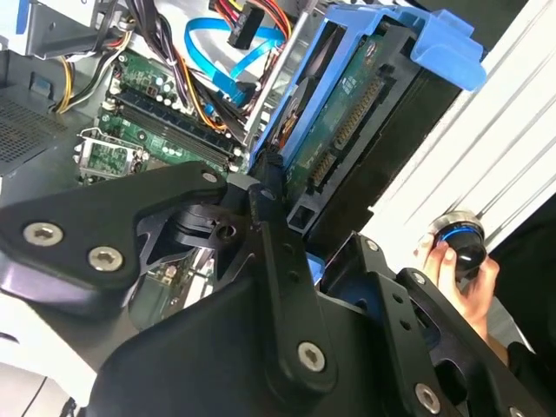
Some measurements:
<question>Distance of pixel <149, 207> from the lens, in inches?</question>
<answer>3.3 in</answer>
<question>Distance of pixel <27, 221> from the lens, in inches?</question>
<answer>2.5 in</answer>
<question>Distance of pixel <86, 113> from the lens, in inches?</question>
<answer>15.8 in</answer>
